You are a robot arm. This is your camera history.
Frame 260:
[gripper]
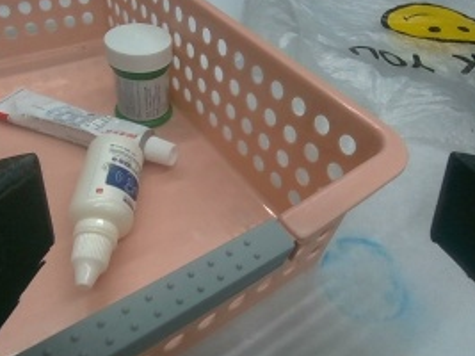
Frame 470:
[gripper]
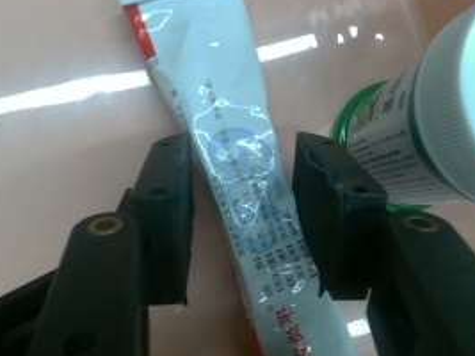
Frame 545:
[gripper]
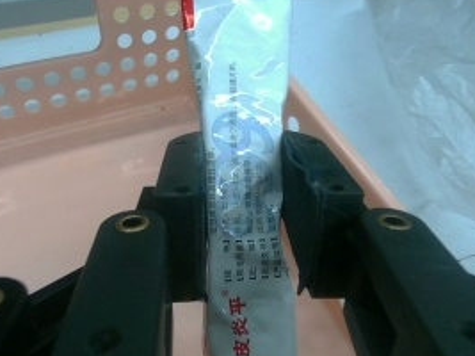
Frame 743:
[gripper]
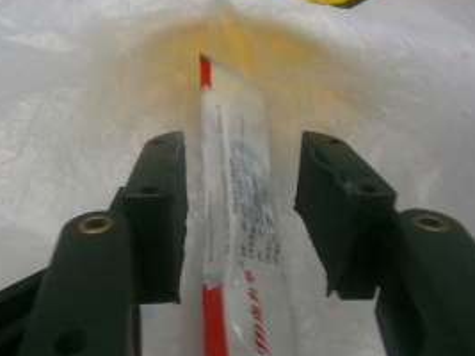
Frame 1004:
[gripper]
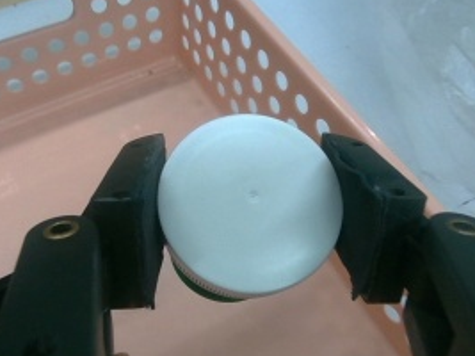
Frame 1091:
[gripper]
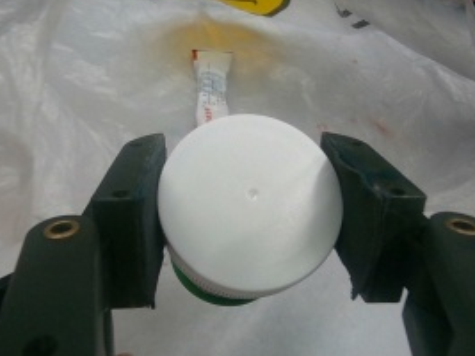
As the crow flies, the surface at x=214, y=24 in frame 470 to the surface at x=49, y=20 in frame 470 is 0.049 m.
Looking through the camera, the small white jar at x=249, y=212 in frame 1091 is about 0.092 m away.
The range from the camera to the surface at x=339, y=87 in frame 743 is 0.171 m.
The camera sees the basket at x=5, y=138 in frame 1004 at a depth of 0.225 m.
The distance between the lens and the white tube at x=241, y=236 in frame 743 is 0.096 m.
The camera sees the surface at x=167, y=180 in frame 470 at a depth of 0.077 m.
